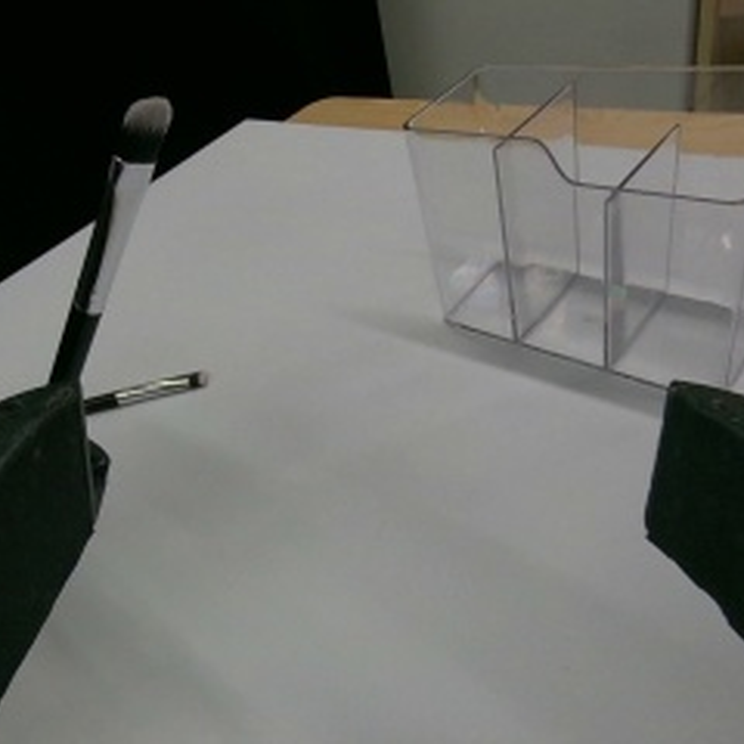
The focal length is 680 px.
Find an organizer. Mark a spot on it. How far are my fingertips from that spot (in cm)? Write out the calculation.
Where the fingertips would meet: pixel (361, 423), depth ~ 11.2 cm
Organizer: pixel (664, 255), depth ~ 22.2 cm
Forward = object depth - fingertip depth = 22.2 - 11.2 = 11.0 cm
Right of the fingertips ~ 11.0 cm
Down from the fingertips ~ -4.7 cm
Distance = sqrt(forward**2 + right**2 + down**2) = sqrt(11.0**2 + 11.0**2 + (-4.7)**2) = 16.3 cm
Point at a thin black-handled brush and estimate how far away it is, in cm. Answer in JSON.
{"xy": [147, 119], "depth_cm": 13.4}
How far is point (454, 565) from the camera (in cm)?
23.1
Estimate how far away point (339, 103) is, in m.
0.649
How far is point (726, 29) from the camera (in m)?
1.265
